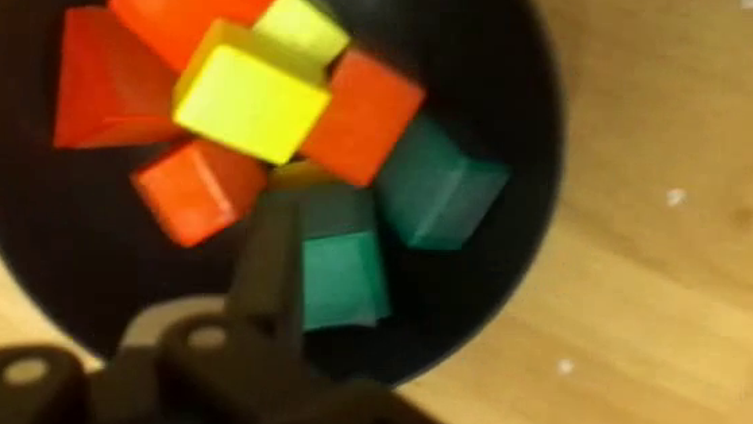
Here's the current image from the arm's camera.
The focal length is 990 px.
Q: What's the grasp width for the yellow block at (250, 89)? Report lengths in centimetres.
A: Around 3.9 centimetres
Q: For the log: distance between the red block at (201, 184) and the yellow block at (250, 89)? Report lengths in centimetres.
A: Around 4.5 centimetres
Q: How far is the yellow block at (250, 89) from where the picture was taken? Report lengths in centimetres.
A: Around 28.3 centimetres
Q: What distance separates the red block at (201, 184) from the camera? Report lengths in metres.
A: Around 0.313 metres
